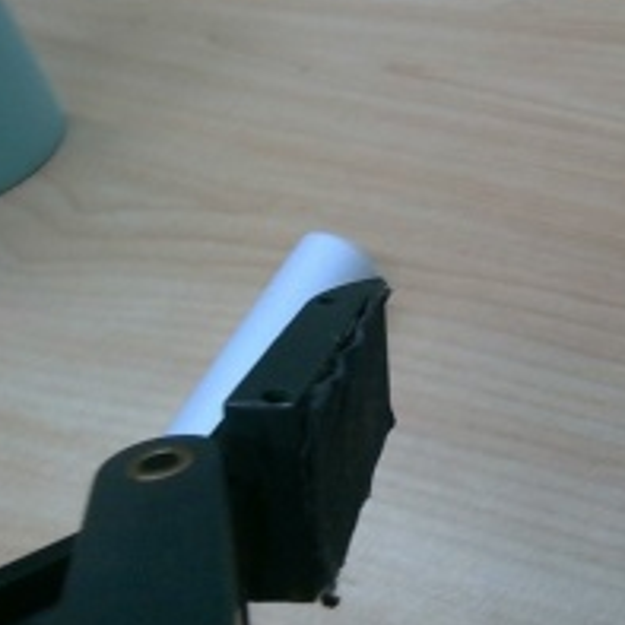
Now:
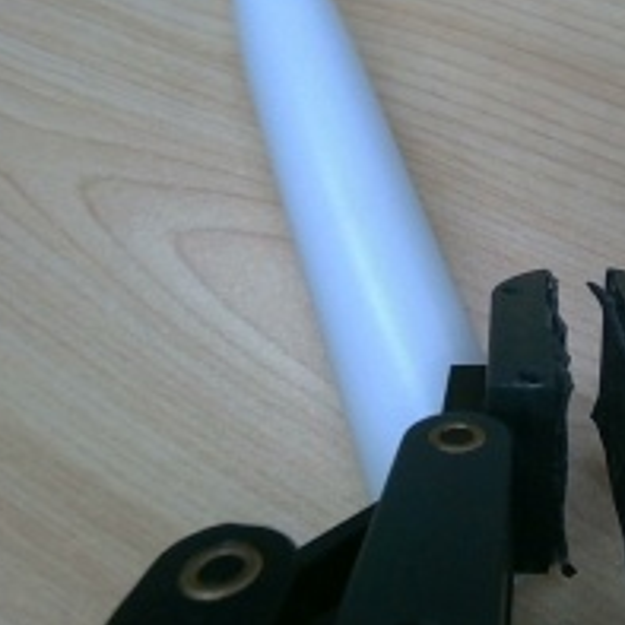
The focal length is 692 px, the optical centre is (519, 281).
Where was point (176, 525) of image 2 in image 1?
out of view
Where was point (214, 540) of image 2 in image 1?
on the gripper
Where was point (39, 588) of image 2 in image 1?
out of view
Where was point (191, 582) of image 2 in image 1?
on the gripper
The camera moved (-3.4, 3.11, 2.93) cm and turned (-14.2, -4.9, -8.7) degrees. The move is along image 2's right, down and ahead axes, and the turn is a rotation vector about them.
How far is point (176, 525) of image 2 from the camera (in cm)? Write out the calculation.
Same point in image 1: out of view, so can't triangulate
Depth by eye ≈ 12.1 cm
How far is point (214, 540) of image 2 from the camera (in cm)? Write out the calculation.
Same point in image 1: it moves with the camera, so can't triangulate
Depth by eye ≈ 5.9 cm
